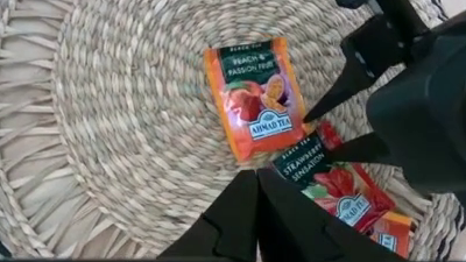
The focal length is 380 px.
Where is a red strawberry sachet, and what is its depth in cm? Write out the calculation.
Location: (339, 184)
Opposite edges: (299, 143), (372, 225)
Size in the image = √((372 - 299)² + (225 - 143)²) = 110 px
Actual size ≈ 7.1 cm
Distance from the camera = focal length × actual size / size in the image = 380 × 7.1 / 110 = 24.5 cm
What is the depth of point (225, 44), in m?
0.262
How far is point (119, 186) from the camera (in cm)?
22.8
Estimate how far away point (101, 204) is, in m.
0.224
